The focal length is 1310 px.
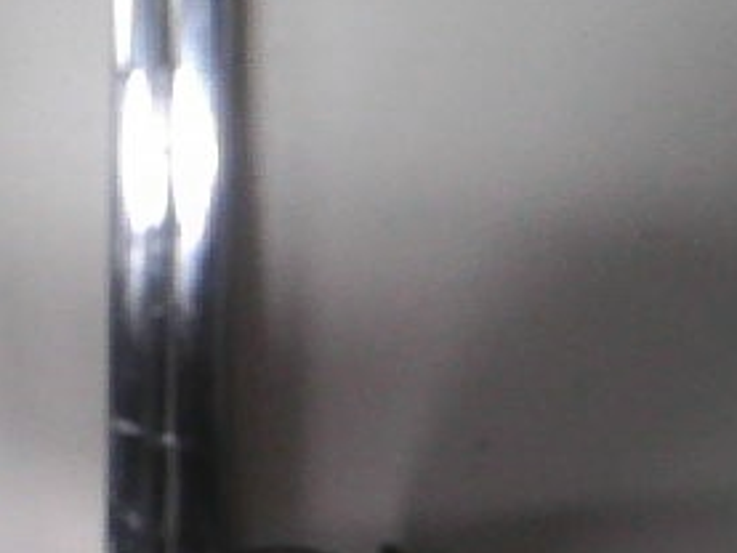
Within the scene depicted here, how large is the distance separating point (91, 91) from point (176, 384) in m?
0.028

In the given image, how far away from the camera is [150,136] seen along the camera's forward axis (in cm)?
11.8

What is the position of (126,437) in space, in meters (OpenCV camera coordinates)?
(-0.024, 0.016, 0.126)

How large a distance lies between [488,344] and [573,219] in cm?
1.4

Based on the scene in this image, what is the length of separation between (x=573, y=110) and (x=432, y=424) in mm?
32

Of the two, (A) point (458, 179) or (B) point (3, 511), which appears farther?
(B) point (3, 511)

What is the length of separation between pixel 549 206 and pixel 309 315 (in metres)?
0.024

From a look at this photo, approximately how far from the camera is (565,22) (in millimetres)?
108

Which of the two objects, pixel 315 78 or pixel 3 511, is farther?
pixel 3 511

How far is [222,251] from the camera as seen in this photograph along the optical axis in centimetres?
12.0

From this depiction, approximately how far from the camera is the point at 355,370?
4.81 inches

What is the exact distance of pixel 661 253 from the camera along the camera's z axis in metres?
0.113

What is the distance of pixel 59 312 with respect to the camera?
12.6 cm

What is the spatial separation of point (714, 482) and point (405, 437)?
0.027 meters

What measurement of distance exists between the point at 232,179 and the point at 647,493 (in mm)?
47

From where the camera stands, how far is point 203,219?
0.119 m

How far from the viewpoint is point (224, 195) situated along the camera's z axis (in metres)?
0.119

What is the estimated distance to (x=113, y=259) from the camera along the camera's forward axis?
12.2cm

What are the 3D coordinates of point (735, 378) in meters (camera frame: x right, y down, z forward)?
(0.031, 0.009, 0.115)

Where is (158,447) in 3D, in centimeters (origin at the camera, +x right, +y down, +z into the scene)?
(-2.0, 1.7, 12.5)
